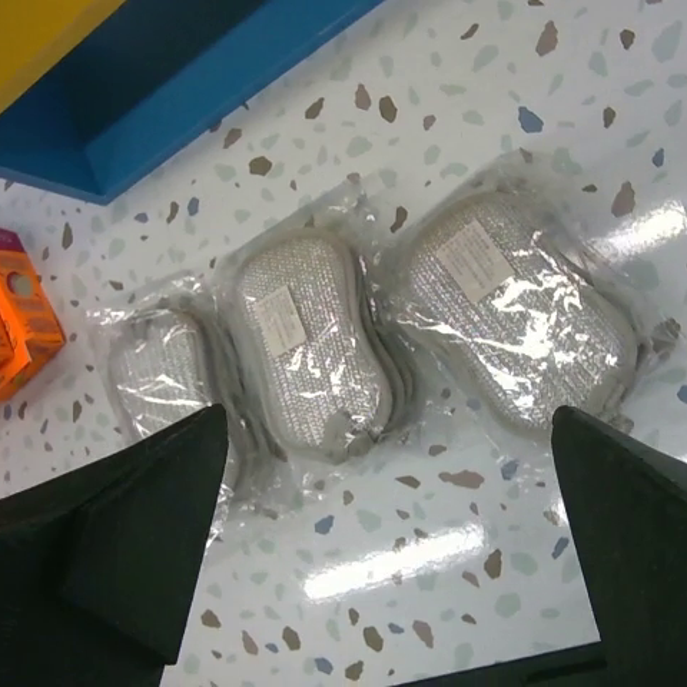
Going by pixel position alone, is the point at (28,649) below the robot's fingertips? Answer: Yes.
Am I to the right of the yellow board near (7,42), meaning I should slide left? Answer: Yes.
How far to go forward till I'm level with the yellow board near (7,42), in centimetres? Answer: 28.2cm.
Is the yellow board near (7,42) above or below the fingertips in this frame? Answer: Above.
